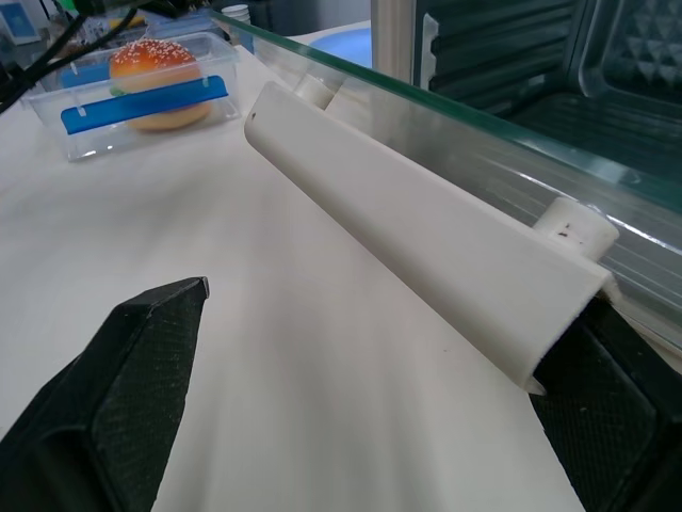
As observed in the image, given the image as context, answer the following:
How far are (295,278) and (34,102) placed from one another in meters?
0.30

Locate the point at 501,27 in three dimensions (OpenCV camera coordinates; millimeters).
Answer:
(103, -141, 258)

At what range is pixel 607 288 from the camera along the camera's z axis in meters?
0.07

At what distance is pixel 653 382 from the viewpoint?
0.192 ft

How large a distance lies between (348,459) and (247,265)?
0.14m

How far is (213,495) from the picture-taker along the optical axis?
155 millimetres

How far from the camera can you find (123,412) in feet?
0.20

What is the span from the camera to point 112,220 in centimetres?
31.8

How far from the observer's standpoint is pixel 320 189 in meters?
0.11

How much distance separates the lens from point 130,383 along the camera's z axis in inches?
2.54

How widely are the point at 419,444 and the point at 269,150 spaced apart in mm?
122

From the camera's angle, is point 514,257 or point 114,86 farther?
point 114,86

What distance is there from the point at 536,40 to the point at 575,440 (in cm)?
29.1

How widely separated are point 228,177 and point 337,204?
10.52 inches

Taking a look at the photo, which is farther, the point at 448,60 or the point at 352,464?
the point at 448,60

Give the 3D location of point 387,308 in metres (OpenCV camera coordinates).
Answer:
(0.027, 0.028, 0.218)

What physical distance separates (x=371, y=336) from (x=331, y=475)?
6.8cm

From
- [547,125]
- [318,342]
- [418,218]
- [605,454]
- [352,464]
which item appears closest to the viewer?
[605,454]

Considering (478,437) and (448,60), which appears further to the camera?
(448,60)

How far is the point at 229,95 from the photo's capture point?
1.406 feet

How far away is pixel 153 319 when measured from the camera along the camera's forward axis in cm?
7.3

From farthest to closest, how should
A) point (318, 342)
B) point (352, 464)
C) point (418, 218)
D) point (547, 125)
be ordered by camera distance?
point (547, 125), point (318, 342), point (352, 464), point (418, 218)

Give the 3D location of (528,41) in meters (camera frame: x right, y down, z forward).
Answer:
(0.129, -0.143, 0.277)
